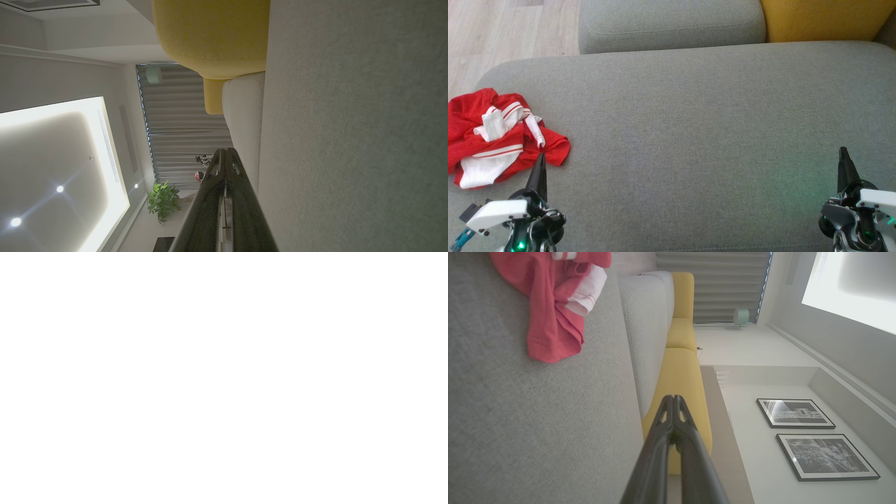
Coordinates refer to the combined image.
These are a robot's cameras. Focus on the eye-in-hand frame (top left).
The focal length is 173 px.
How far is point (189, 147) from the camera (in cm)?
412.4
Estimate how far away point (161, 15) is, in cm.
46.8
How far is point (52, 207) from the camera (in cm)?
208.8
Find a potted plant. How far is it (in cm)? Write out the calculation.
Position in the image: (162, 201)
Endpoints: (149, 212), (175, 187)
Size in pixels = sqrt((175 - 149)^2 + (212 - 187)^2) = 36 px
Physical size ≈ 75.8 cm
Distance = focal length * physical size / size in pixels = 173 * 75.8 / 36 = 364.3 cm
